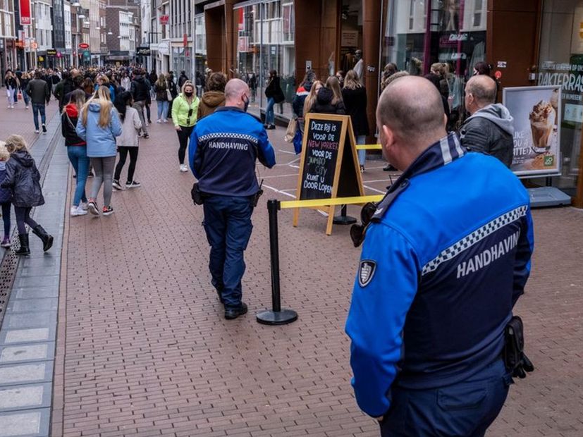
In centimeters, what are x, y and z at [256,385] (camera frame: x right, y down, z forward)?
(-23, 110, 513)

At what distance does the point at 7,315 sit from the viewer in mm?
6695

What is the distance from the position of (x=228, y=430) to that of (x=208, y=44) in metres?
36.2

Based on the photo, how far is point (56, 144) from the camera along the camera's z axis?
66.9 feet

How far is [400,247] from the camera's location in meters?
2.31

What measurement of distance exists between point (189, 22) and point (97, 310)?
151 ft

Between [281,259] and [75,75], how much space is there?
1513 centimetres

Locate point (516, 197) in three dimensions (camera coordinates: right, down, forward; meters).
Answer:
(0.76, -0.07, 2.61)

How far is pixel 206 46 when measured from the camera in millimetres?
39486

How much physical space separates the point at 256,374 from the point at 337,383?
1.85 feet

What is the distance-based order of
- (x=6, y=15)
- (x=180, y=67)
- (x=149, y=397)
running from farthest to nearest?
(x=6, y=15)
(x=180, y=67)
(x=149, y=397)

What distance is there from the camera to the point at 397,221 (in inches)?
92.6

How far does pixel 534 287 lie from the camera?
7.15m

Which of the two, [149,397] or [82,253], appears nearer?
[149,397]

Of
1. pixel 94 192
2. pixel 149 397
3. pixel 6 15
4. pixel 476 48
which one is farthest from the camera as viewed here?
pixel 6 15

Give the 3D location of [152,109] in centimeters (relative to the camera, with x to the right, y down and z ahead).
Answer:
(-619, -486, 3478)

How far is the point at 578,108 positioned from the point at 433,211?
9.35m

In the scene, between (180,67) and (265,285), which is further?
(180,67)

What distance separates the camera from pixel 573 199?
10.9 metres

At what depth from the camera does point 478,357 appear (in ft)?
8.31

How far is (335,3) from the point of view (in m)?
22.0

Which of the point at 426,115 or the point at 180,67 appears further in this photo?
the point at 180,67

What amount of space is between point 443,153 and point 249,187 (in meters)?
3.95
